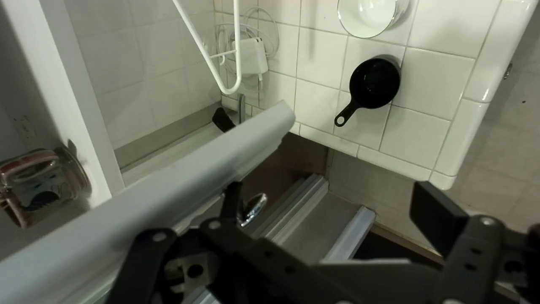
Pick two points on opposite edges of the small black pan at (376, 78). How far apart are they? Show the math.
Actual size ~ 8.1 cm
Opposite edges: (354, 70), (373, 108)
Apparent size = sqrt((373 - 354)**2 + (108 - 70)**2) = 42 px
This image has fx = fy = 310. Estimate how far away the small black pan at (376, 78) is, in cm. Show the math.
Depth = focal length * actual size / apparent size = 310 * 8.1 / 42 = 59.8 cm
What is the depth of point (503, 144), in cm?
142.2
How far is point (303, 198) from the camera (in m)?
1.963
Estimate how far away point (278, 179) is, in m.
2.428
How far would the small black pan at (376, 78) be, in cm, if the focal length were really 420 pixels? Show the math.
Depth = focal length * actual size / apparent size = 420 * 8.1 / 42 = 81.0 cm
